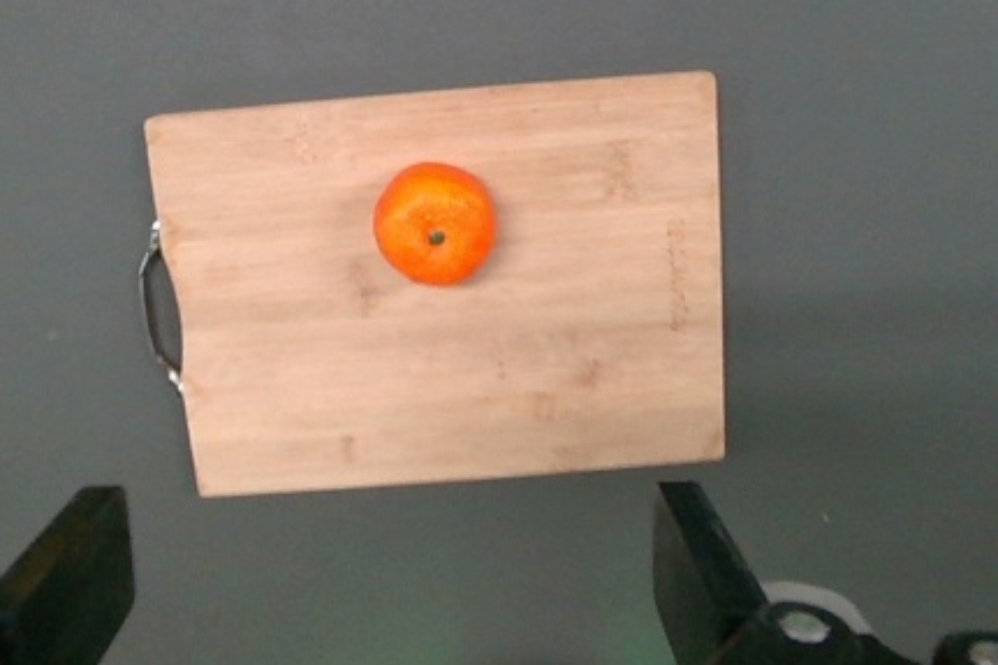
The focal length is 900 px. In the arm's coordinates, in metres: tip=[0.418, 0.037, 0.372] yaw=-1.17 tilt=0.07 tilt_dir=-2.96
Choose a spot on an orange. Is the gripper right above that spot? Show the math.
Orange: pixel (436, 214)
Where the gripper would land: (441, 227)
Gap right in the picture ≈ -0.003 m
Gap up in the picture ≈ 0.007 m
Picture right, in the arm's axes = (cos(yaw), sin(yaw)) = (cos(-1.17), sin(-1.17)) = (0.390, -0.921)
Picture up, in the arm's axes = (-sin(yaw), cos(yaw)) = (0.921, 0.390)
Move = gap right * picture right + gap up * picture up = -0.003 * (0.390, -0.921) + 0.007 * (0.921, 0.390) = (0.005, 0.005) m
Target = tip + move = (0.418, 0.037) + (0.005, 0.005) = (0.423, 0.042) m
Distance to move = sqrt(0.005^2 + 0.005^2) = 0.007 m
Lined up (within 0.02 m)? 0.007 < 0.02, so yes
